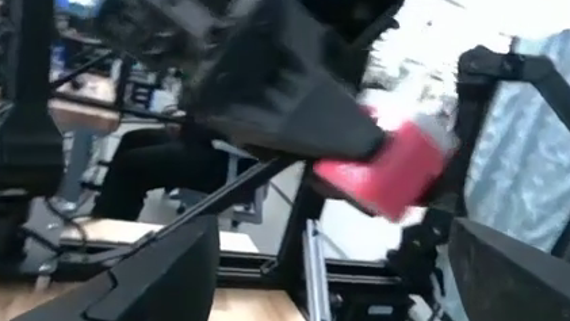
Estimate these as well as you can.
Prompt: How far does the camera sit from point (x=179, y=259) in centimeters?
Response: 8.1 cm

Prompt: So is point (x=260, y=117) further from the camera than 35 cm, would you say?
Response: Nope

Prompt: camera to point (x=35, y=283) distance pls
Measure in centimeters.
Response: 47.7 cm

